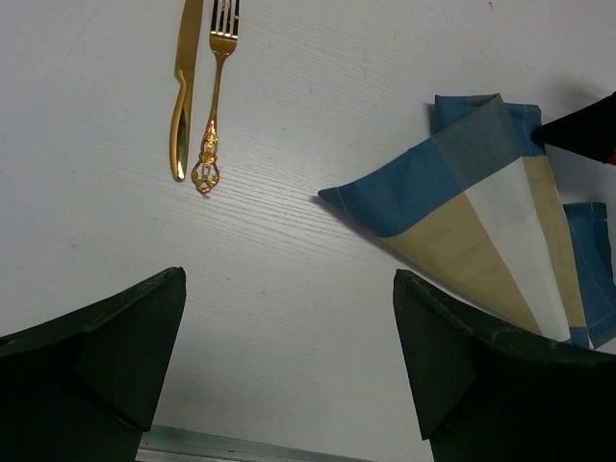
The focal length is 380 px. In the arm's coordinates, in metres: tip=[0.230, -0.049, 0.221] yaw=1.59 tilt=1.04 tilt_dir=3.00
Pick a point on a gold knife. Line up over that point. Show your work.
Gold knife: at (178, 146)
Going straight down, the gripper lands at: (237, 282)
Error right in the image ≈ -0.059 m
Error up in the image ≈ 0.124 m
Image right, in the arm's axes = (cos(yaw), sin(yaw)) = (cos(1.59), sin(1.59)) = (-0.019, 1.000)
Image up, in the arm's axes = (-sin(yaw), cos(yaw)) = (-1.000, -0.019)
Move = error right × image right + error up × image up = -0.059 × (-0.019, 1.000) + 0.124 × (-1.000, -0.019) = (-0.123, -0.061) m
Goal = tip + move = (0.230, -0.049) + (-0.123, -0.061) = (0.107, -0.110) m
Distance to move = √((-0.123)² + (-0.061)²) = 0.137 m
Lined up already (within 0.02 m)? 0.137 ≥ 0.02, so no
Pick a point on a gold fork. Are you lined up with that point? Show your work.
Gold fork: at (225, 23)
Going straight down, the gripper lands at: (237, 282)
Error right in the image ≈ -0.020 m
Error up in the image ≈ 0.253 m
Image right, in the arm's axes = (cos(yaw), sin(yaw)) = (cos(1.59), sin(1.59)) = (-0.019, 1.000)
Image up, in the arm's axes = (-sin(yaw), cos(yaw)) = (-1.000, -0.019)
Move = error right × image right + error up × image up = -0.020 × (-0.019, 1.000) + 0.253 × (-1.000, -0.019) = (-0.253, -0.025) m
Goal = tip + move = (0.230, -0.049) + (-0.253, -0.025) = (-0.023, -0.074) m
Distance to move = √((-0.253)² + (-0.025)²) = 0.254 m
Lined up (within 0.02 m)? 0.254 ≥ 0.02, so no
